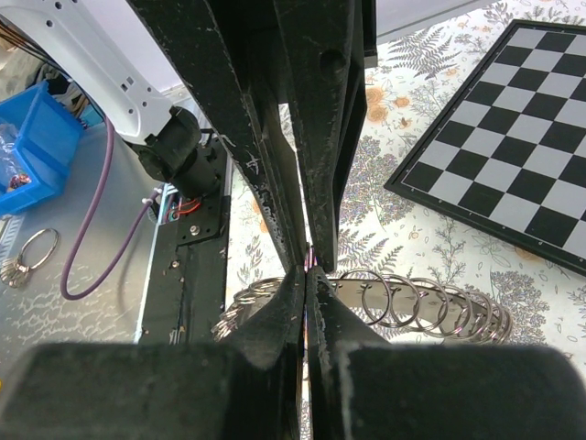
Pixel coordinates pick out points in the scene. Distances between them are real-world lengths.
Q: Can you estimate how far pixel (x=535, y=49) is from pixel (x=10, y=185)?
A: I'd say 932 mm.
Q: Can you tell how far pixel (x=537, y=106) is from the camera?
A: About 443 mm from the camera.
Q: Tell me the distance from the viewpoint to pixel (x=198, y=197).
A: Looks like 600 mm.
